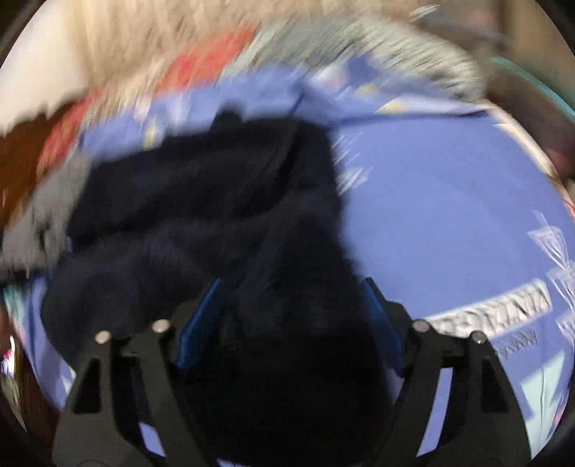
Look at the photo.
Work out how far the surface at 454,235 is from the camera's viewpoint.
0.180 metres
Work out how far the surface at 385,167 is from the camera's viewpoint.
0.255 metres
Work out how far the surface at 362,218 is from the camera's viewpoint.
0.213 metres
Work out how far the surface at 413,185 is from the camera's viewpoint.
0.229 metres
